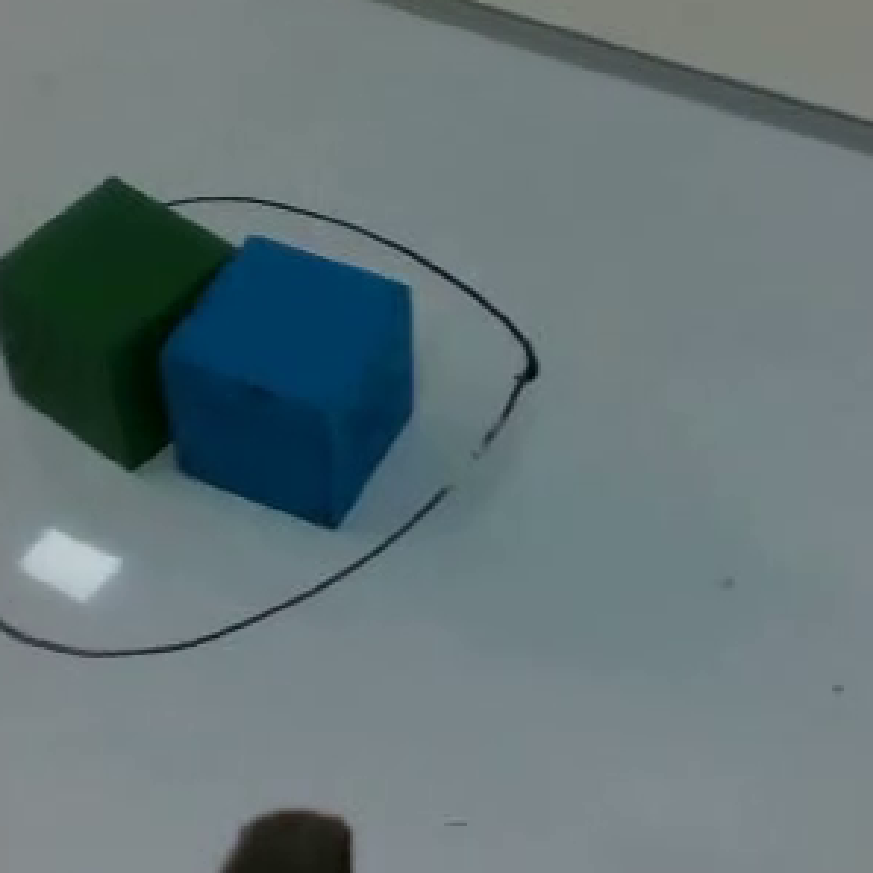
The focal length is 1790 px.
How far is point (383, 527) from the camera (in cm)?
48.6
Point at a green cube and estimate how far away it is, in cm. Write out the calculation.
Location: (101, 315)
Opposite edges: (43, 413), (165, 206)
Size in the image = √((165 − 43)² + (413 − 206)²) = 240 px
Real size ≈ 6.7 cm
Depth = focal length × real size ÷ size in the image = 1790 × 6.7 ÷ 240 = 50.0 cm
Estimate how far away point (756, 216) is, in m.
0.574
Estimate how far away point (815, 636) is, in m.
0.464
